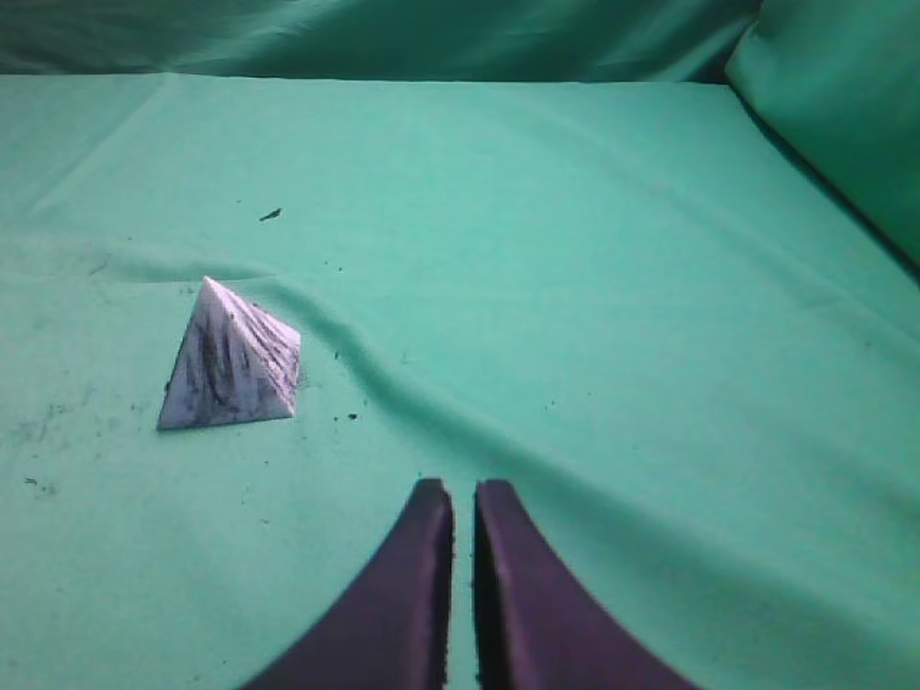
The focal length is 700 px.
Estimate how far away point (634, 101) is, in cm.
62.9
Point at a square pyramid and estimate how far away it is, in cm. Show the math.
Position in the image: (232, 361)
Opposite edges: (178, 351), (297, 391)
Span in the image = √((297 − 178)² + (391 − 351)²) = 126 px
Real span ≈ 5.5 cm
Depth = focal length × real span / span in the image = 700 × 5.5 / 126 = 30.6 cm
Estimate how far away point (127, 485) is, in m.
0.292
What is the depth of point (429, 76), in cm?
69.0
